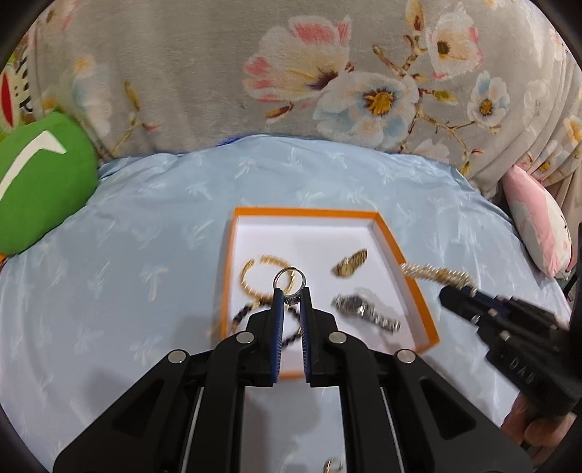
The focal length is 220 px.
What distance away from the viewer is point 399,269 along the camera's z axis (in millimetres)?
255

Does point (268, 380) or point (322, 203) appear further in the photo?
point (322, 203)

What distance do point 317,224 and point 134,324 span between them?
263 millimetres

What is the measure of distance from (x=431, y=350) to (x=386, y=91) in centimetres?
42.9

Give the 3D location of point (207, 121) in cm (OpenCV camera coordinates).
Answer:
(-15.9, -22.0, 36.8)

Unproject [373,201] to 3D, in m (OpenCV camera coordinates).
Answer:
(0.137, -0.059, 0.356)

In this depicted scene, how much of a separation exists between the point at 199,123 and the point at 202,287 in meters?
0.317

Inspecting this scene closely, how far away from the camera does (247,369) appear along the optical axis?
6.6 centimetres

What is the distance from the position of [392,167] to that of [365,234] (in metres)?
0.197

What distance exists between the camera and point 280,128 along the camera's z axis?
407mm

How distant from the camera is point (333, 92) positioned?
1.135 ft

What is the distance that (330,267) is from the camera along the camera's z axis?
26.6cm

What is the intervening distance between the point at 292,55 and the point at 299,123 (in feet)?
0.466

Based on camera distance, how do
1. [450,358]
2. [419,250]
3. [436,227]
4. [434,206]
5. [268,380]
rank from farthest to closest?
[434,206] → [436,227] → [419,250] → [450,358] → [268,380]

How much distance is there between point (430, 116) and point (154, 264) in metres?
0.580

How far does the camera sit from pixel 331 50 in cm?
27.5

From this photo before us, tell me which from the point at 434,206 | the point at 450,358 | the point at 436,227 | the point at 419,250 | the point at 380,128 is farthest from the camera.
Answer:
the point at 380,128

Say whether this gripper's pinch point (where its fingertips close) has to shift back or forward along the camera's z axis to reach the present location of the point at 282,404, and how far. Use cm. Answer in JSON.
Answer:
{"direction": "forward", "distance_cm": 1.9}

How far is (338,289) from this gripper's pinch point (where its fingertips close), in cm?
12.9

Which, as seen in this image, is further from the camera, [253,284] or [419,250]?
[419,250]

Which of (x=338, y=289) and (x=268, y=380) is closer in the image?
(x=268, y=380)

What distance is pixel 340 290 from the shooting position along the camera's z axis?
245mm

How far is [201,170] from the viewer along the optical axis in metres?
0.355

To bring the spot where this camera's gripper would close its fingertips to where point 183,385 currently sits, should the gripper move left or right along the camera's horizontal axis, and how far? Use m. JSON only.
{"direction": "left", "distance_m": 0.035}

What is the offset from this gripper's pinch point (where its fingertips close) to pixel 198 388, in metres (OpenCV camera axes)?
(-0.034, 0.021, -0.067)

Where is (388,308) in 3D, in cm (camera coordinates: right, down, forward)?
(11.2, 8.3, 23.1)

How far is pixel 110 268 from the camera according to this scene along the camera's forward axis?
216 millimetres
